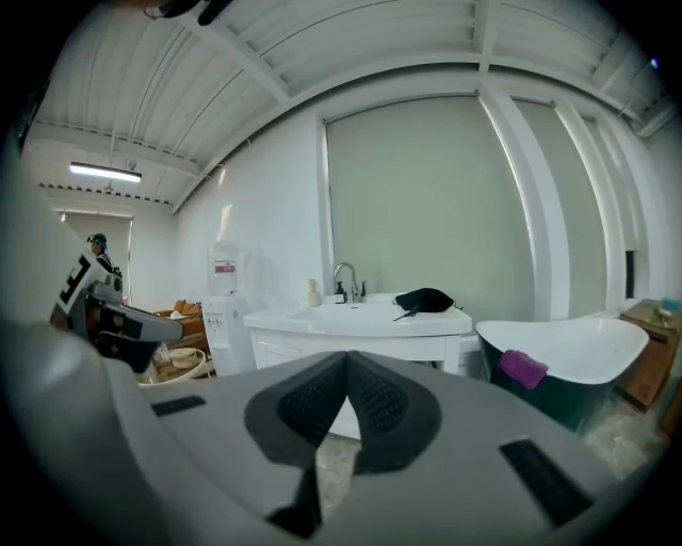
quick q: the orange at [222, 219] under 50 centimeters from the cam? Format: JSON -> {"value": null}
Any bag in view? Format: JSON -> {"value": true}
